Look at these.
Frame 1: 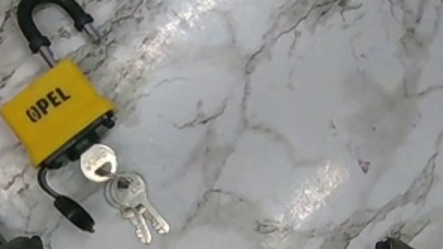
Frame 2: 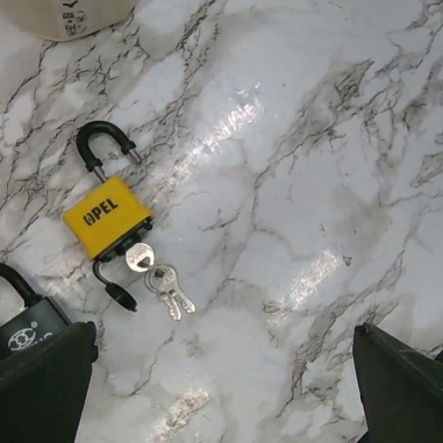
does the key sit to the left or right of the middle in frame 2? left
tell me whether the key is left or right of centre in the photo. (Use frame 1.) left
